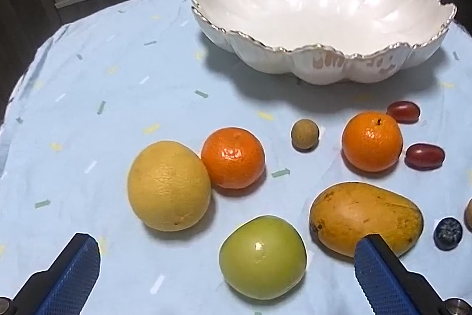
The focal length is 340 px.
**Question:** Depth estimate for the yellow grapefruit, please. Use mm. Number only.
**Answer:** 195

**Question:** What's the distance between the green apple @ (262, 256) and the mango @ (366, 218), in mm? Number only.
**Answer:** 65

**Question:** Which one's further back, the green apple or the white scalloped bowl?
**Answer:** white scalloped bowl

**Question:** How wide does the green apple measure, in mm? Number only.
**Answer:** 47

